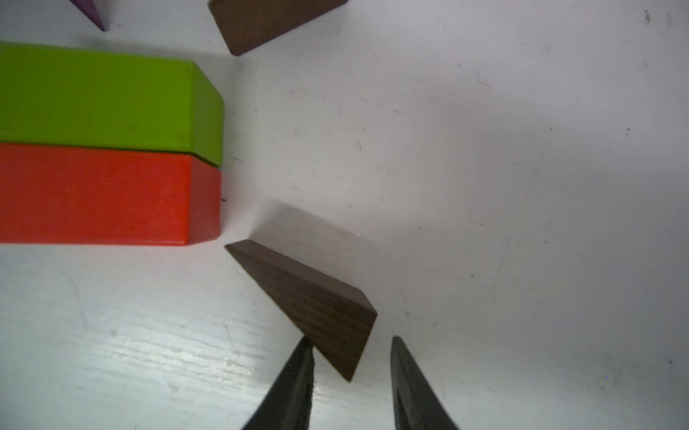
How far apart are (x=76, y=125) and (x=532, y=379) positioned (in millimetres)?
226

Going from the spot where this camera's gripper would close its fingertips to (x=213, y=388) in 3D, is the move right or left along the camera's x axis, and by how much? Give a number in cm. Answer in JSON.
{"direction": "left", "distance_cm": 6.0}

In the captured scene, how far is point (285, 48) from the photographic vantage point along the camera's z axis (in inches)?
4.59

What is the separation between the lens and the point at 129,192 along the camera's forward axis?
0.079 m

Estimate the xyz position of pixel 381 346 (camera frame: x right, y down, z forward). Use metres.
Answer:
(0.018, 0.062, 0.121)

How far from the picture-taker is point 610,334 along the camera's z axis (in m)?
0.143

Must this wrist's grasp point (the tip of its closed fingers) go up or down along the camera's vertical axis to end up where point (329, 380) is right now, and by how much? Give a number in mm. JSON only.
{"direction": "down", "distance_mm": 24}

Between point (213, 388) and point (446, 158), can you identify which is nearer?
point (213, 388)

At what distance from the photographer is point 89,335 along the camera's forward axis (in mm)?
100

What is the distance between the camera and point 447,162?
0.129 metres

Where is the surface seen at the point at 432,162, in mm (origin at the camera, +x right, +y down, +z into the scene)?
(46, -25, 128)

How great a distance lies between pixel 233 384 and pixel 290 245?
0.207 feet

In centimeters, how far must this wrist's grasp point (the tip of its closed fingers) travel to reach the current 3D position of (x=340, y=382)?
3.4

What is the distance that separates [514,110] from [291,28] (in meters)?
0.127

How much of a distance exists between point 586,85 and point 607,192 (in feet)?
0.205

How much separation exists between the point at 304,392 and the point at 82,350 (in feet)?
0.318

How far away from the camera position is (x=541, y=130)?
14.0cm

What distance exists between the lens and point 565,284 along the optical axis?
0.139m

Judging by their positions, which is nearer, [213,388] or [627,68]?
[213,388]

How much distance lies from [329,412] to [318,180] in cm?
10.4

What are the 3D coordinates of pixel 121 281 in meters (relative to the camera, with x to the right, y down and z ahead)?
(-0.095, 0.027, 0.102)

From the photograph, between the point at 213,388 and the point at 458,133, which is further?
the point at 458,133

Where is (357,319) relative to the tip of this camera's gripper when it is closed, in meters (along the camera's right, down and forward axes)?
(0.004, -0.011, 0.001)

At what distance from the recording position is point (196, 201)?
0.086 meters

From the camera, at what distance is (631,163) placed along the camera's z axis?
0.151 metres
